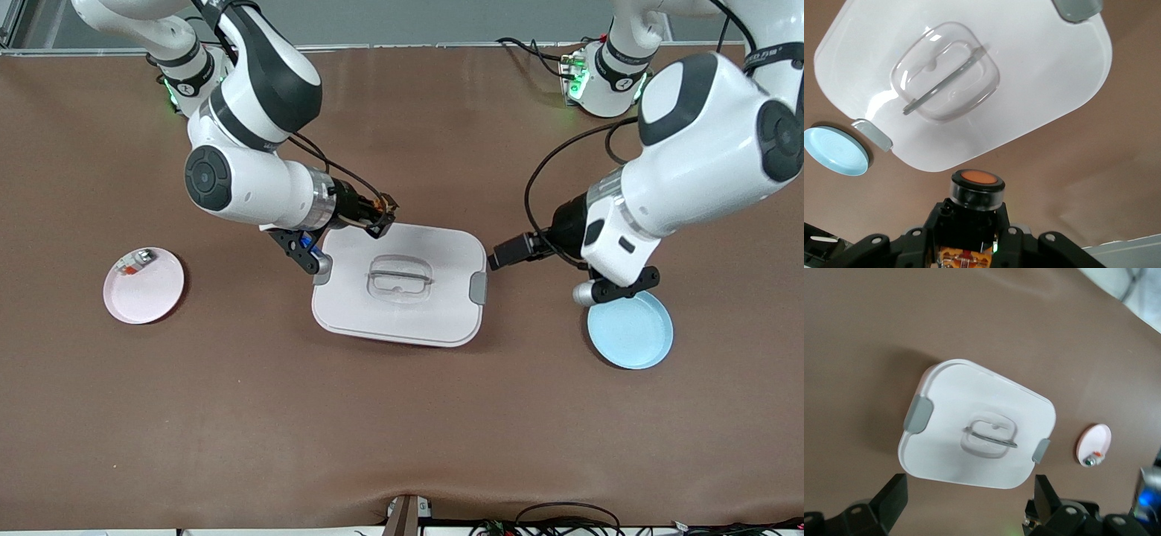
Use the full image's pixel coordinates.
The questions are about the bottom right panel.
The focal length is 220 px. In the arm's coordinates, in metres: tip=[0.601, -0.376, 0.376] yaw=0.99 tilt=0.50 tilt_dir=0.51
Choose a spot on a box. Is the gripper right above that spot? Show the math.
Box: at (955, 452)
Where the gripper would land: (918, 405)
Gap right in the image ~ 0.059 m
Gap up in the image ~ -0.108 m
Image right, in the arm's axes = (cos(yaw), sin(yaw)) = (cos(0.99), sin(0.99)) = (0.549, 0.836)
Image up, in the arm's axes = (-sin(yaw), cos(yaw)) = (-0.836, 0.549)
Move = gap right * image right + gap up * image up = 0.059 * (0.549, 0.836) + (-0.108) * (-0.836, 0.549) = (0.123, -0.010) m
New position = tip + move = (0.601, -0.376) + (0.123, -0.010) = (0.724, -0.386) m
Length of the move = sqrt(0.123**2 + (-0.010)**2) = 0.123 m
Lined up (within 0.02 m)? 0.123 >= 0.02, so no
